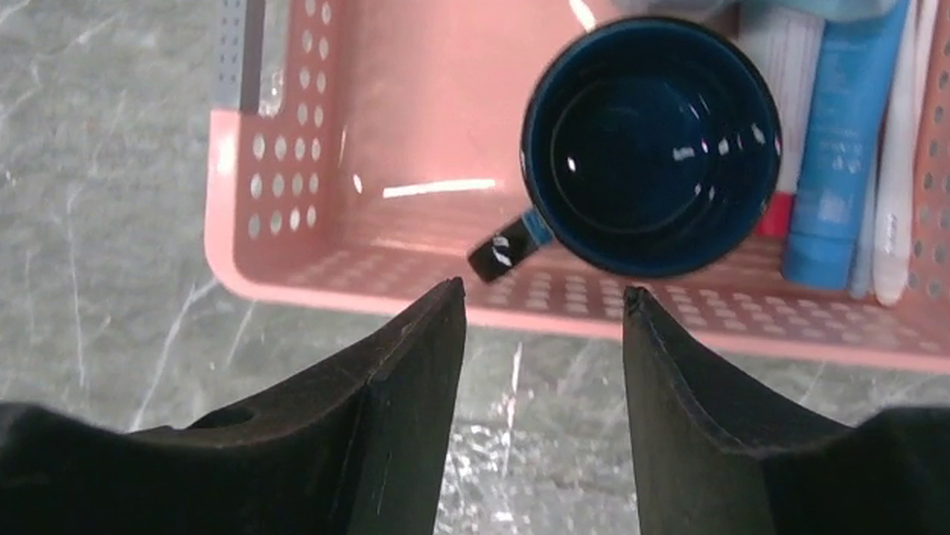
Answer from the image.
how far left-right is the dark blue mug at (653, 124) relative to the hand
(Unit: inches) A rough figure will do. It comes to 2 inches right.
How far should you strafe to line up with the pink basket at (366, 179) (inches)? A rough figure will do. It's 3 inches left.
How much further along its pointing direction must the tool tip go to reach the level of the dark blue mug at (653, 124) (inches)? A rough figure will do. Something like 6 inches.
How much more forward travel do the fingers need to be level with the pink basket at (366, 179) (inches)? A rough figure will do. I'd say 5 inches.
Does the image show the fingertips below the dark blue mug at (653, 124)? Yes.
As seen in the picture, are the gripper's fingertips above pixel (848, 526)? Yes.
